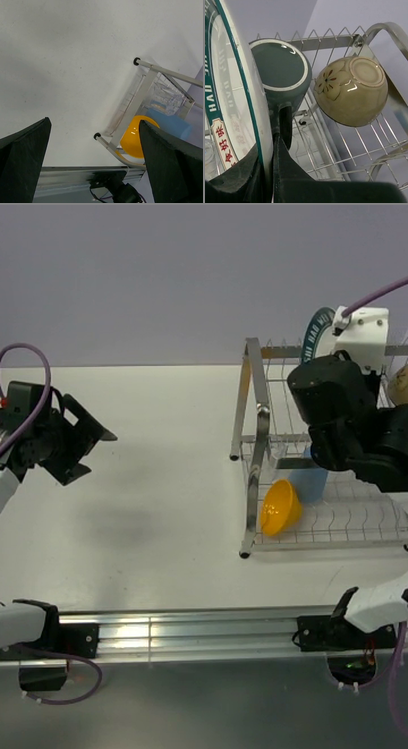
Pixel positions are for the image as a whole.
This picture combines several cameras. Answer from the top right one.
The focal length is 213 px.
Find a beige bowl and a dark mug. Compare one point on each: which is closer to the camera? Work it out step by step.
Beige bowl: pixel (352, 88), depth ≈ 27.9 cm
Dark mug: pixel (281, 69), depth ≈ 22.1 cm
Compare the depths: 22.1 < 27.9
Closer to the camera: dark mug
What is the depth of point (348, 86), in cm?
28.0
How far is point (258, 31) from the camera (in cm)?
71.2
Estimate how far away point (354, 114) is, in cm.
29.1
